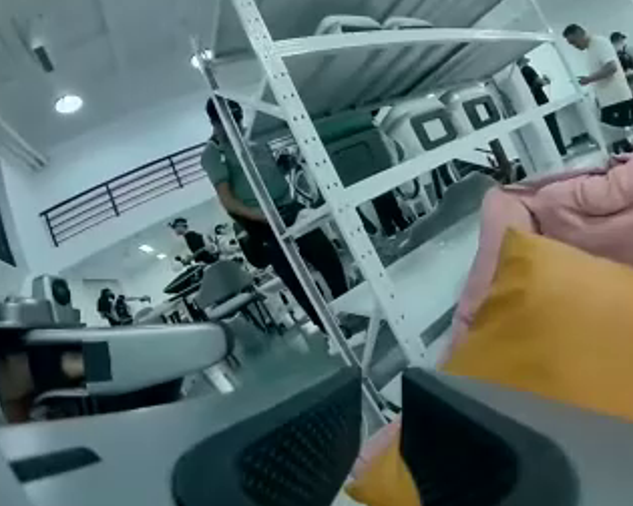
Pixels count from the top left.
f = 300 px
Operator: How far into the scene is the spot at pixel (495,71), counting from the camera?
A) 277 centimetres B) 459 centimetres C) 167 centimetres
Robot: C
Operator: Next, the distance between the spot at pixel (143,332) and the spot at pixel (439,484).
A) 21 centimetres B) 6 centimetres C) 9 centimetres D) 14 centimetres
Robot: D
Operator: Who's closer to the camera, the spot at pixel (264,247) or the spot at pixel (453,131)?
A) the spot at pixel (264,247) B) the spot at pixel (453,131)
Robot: B
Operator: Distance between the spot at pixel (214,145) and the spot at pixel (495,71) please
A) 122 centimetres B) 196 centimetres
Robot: B
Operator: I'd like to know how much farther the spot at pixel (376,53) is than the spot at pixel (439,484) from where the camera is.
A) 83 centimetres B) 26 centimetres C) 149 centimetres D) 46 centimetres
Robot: A
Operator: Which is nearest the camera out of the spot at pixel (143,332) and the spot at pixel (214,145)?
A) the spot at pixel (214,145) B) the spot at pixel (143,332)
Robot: B
